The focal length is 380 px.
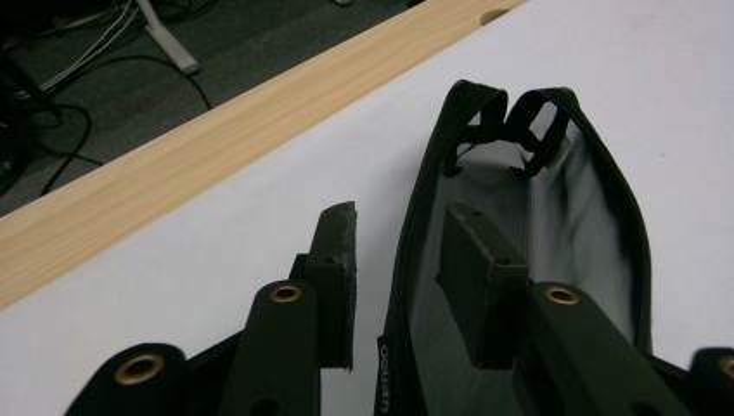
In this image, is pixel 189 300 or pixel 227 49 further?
pixel 227 49

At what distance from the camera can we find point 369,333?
0.187 meters

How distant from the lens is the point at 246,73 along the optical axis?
5.100ft

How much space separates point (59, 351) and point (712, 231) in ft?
1.160

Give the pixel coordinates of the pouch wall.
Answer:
[399,286]

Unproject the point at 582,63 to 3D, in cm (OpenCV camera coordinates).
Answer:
(17.0, -11.4, 29.4)

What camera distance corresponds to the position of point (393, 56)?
13.53 inches

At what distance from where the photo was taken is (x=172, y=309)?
0.656ft

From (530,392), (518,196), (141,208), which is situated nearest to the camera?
(530,392)

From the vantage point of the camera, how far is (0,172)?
1.263 metres

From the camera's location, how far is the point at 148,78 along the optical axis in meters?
1.582

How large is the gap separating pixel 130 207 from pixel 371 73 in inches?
8.64

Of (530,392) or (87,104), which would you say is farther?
(87,104)

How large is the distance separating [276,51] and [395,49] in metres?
1.452

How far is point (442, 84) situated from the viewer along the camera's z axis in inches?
11.45

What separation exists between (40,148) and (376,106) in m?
1.638

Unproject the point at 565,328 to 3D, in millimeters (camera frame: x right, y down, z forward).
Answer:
(32, 20, 61)

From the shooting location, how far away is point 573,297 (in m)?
0.070
